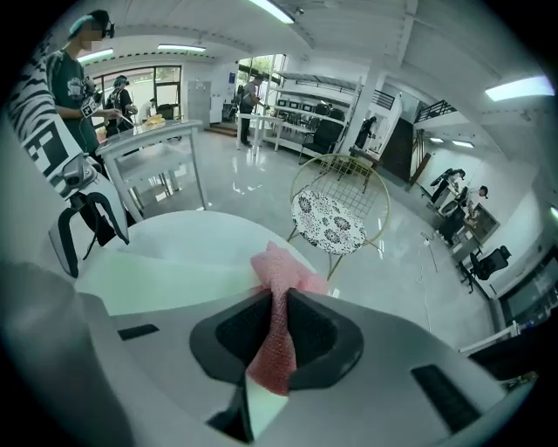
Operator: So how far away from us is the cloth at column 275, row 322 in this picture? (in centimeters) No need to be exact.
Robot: 9 centimetres
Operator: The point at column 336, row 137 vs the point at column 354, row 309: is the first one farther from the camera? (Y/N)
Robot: Y
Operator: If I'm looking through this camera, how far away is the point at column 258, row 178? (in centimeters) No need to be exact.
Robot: 180 centimetres
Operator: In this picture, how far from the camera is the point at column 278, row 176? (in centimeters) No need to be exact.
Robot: 192 centimetres
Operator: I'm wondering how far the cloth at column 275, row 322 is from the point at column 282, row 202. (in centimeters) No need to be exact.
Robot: 145 centimetres
